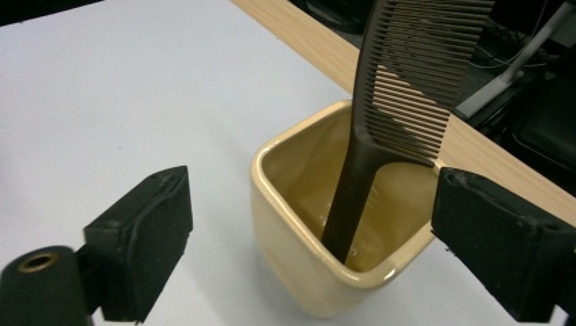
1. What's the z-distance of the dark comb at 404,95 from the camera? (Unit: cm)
14.3 centimetres
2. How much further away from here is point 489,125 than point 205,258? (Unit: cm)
70.9 centimetres
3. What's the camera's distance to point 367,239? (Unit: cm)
22.2 centimetres
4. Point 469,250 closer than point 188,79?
yes
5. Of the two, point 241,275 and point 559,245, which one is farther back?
point 241,275
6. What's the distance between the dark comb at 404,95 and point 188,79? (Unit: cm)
25.7 centimetres
